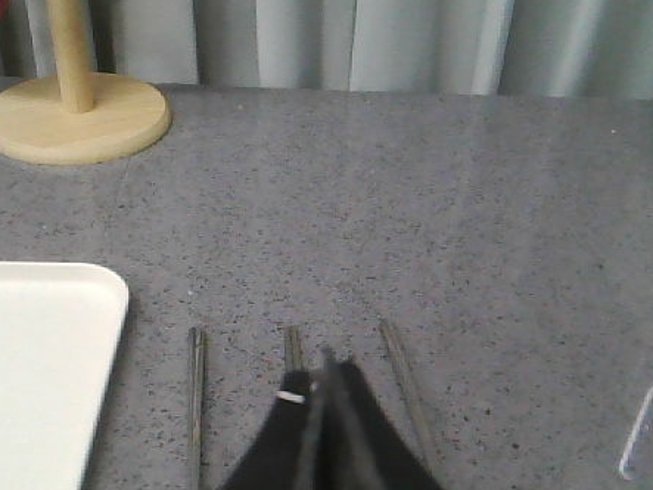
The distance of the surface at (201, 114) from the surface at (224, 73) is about 3.3 inches.
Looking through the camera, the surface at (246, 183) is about 21.5 inches away.
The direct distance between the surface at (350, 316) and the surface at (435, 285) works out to 2.6 inches.
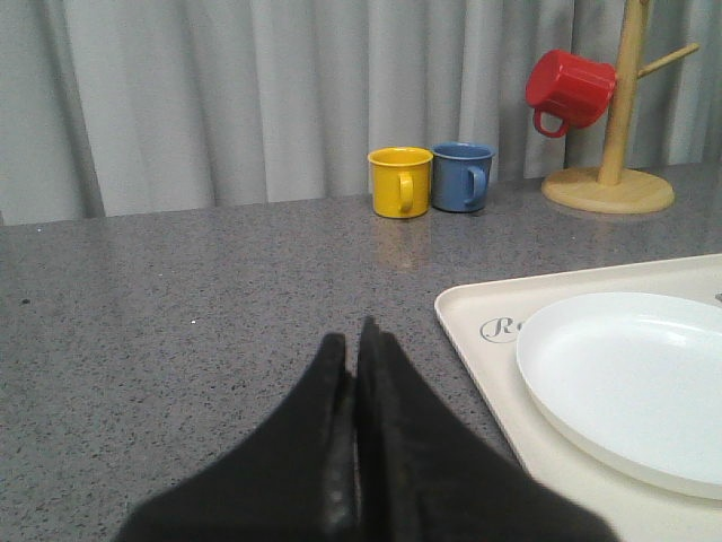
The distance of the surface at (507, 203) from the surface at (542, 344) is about 12.9 inches.
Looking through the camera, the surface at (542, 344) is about 15.4 inches away.
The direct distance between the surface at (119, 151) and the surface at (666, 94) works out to 28.5 inches.
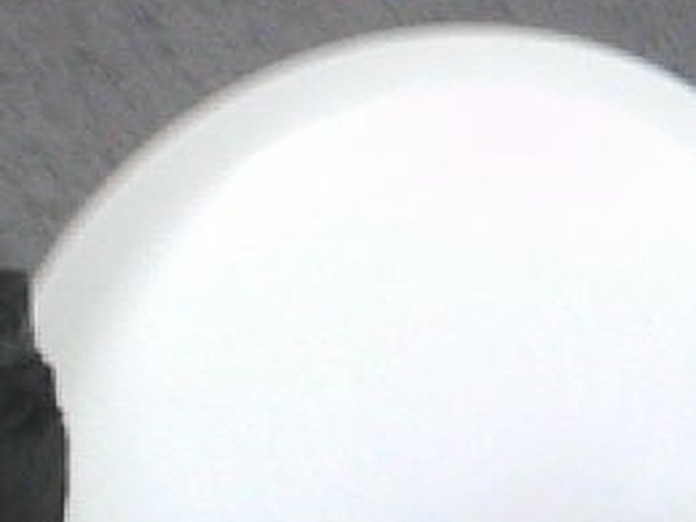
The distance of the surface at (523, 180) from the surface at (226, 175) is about 3.0 inches.
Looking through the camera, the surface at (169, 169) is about 13.2 inches away.
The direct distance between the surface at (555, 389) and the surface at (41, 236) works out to 5.6 inches.
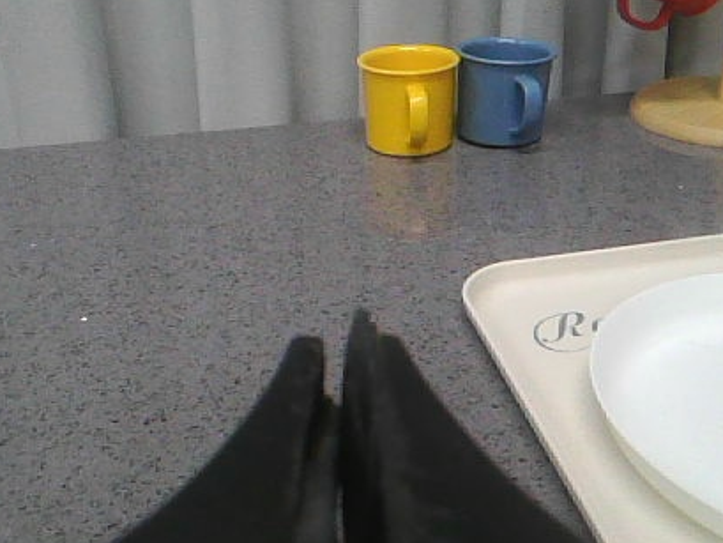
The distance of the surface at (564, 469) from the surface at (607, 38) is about 20.8 inches.
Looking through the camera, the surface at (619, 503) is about 13.0 inches away.
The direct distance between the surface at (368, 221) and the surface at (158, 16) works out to 10.5 inches.
